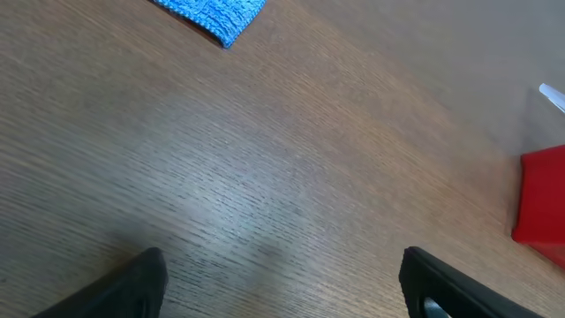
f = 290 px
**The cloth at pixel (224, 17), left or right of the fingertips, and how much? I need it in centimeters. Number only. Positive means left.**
3.8

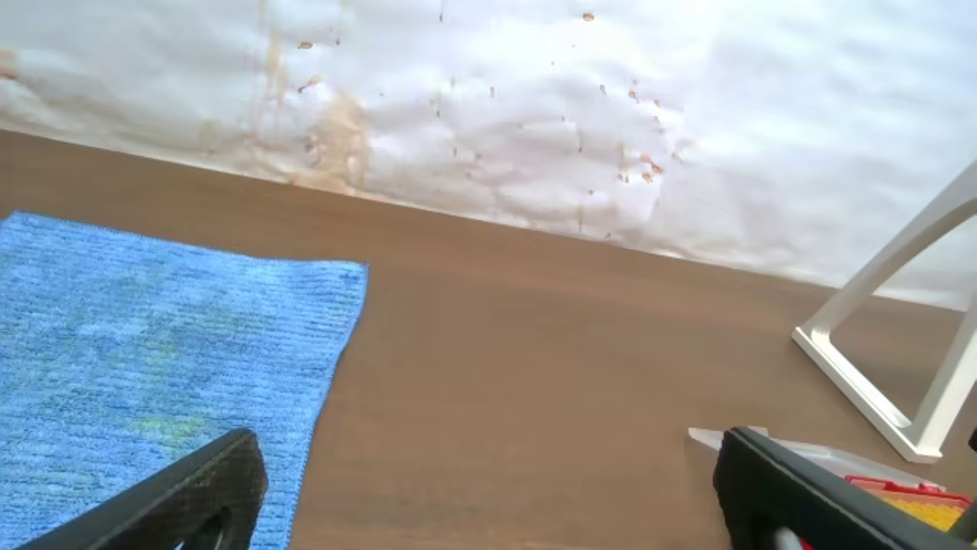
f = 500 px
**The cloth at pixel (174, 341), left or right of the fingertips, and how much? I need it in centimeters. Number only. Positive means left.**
21.8

